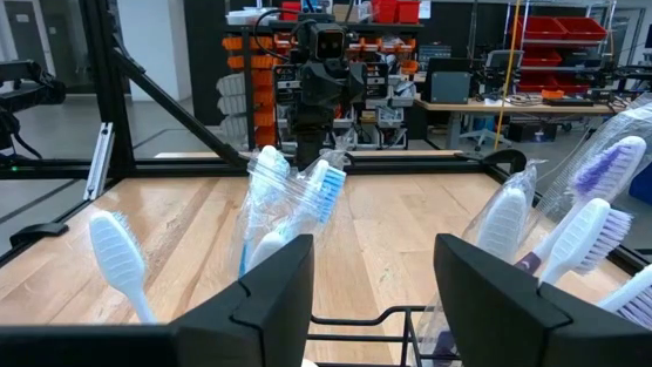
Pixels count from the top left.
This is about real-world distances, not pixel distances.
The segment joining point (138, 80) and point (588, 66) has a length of 538 cm.
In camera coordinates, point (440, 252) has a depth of 10 cm.
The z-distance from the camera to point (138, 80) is 68 cm.
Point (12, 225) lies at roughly 249 cm from the camera.
